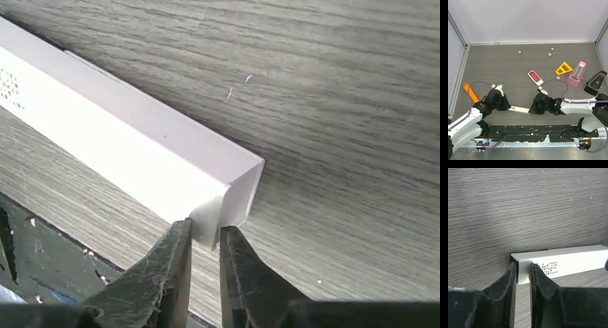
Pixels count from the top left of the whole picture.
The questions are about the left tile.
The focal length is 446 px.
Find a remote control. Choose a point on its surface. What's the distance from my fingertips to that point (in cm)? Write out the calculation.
Where the fingertips would meet: at (203, 234), depth ≈ 14.9 cm
Remote control: at (105, 133), depth ≈ 15.7 cm
Forward = object depth − fingertip depth = 15.7 − 14.9 = 0.8 cm
Right of the fingertips ≈ -3.5 cm
Down from the fingertips ≈ -3.5 cm
Distance = √(forward² + right² + down²) = √(0.8² + (-3.5)² + (-3.5)²) = 5.0 cm
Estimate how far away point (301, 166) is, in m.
0.143
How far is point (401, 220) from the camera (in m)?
0.129
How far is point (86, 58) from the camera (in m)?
0.185
